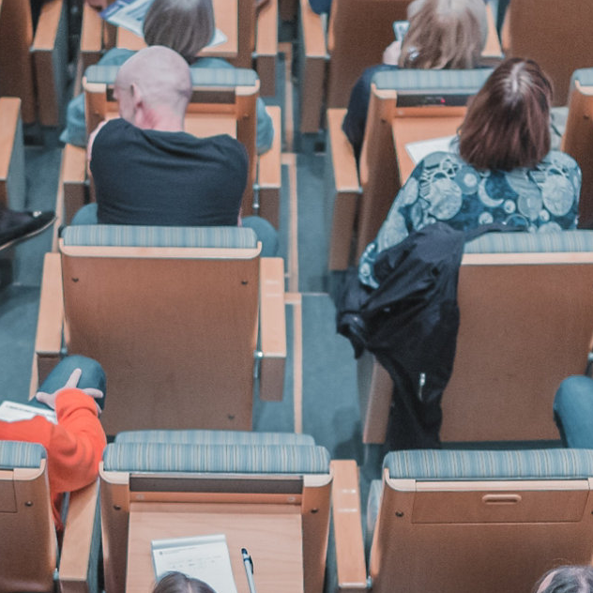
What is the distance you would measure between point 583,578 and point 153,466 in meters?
0.86

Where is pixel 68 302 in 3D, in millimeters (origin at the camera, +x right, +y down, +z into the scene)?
(-544, 14, 3349)

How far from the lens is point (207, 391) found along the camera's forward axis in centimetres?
358

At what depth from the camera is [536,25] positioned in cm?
449

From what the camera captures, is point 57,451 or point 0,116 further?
point 0,116

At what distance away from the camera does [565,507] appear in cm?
278

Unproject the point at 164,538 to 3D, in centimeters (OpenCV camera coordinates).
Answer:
(-26, 48, 278)

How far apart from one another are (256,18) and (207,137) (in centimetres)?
140

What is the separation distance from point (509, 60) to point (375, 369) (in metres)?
0.86

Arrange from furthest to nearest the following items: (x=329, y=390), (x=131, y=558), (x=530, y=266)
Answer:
(x=329, y=390), (x=530, y=266), (x=131, y=558)

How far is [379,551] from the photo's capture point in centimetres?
291

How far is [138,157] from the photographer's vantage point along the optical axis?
3628 mm

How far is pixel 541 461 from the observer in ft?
9.02

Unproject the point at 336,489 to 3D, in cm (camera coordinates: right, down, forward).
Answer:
(9, 44, 321)

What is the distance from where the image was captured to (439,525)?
2815mm

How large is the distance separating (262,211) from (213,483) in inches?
62.6

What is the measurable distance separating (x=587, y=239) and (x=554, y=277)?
0.37 ft

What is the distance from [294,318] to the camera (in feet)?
14.6

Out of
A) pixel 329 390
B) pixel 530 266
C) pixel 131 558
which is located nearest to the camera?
pixel 131 558

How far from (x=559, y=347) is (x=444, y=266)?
391mm

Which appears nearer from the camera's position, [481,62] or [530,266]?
[530,266]

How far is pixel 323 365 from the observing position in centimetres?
428

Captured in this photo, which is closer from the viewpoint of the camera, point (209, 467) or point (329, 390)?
point (209, 467)
